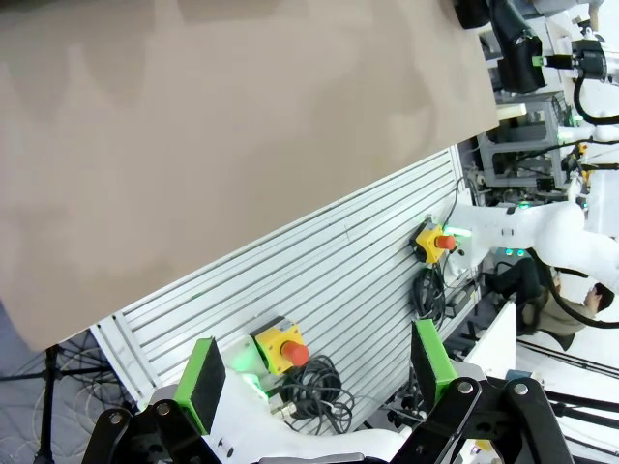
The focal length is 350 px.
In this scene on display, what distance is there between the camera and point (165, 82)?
37.3 centimetres

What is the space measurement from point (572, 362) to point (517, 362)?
558mm

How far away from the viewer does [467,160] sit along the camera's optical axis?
2.561 meters

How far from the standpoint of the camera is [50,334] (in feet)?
1.020

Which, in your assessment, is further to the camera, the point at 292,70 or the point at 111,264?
the point at 292,70

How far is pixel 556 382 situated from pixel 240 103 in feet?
11.175

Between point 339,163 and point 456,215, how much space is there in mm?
548

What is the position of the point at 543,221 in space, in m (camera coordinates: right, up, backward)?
(0.591, 0.040, -0.754)

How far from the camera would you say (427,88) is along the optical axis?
685mm

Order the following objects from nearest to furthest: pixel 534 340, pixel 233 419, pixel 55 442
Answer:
pixel 233 419
pixel 55 442
pixel 534 340

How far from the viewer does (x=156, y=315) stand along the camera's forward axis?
52.5 cm

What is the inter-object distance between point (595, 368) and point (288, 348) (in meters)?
3.168

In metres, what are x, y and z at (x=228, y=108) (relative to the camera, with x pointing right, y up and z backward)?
(-0.105, 0.167, -0.428)

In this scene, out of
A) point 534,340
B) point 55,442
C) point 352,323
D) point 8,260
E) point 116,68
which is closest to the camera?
point 8,260

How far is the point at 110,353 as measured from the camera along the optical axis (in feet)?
1.571

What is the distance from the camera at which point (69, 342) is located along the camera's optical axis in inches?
41.88

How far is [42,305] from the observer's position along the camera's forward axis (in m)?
0.305

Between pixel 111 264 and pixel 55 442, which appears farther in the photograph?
pixel 55 442

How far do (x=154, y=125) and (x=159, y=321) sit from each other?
1.043 feet

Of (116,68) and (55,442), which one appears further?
(55,442)

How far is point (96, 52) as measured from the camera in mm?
314

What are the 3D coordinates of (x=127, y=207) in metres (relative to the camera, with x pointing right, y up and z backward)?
(-0.208, 0.034, -0.363)

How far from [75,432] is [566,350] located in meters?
3.382
